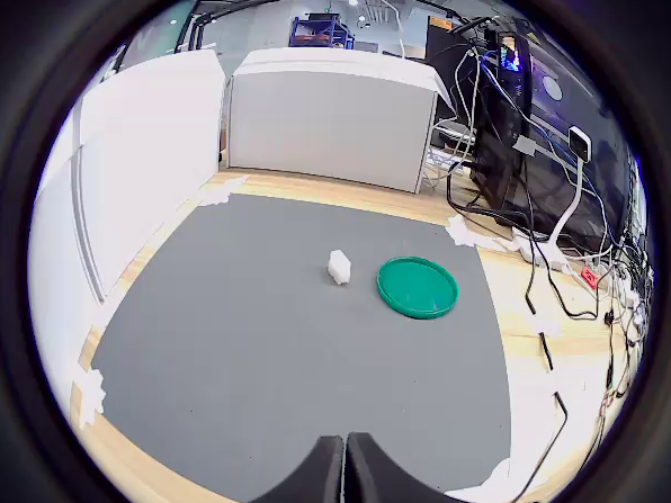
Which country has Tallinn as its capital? Estonia
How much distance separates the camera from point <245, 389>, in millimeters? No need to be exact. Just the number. 207
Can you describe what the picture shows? A wide-angle view shows a wooden table with a mat holding a small white block and a round green dish-like object, with white panels behind and to the left, cables on the right and dark gripper fingers at the bottom.
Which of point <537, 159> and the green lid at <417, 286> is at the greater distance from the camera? point <537, 159>
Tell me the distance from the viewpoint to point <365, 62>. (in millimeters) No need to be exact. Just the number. 409
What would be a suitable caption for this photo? A robot gripper faces a tabletop workspace bordered by white panels and tangled cables.
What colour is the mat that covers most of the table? The mat is grey.
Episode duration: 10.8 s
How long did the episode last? 10.8 seconds
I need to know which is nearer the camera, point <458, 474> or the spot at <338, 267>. point <458, 474>
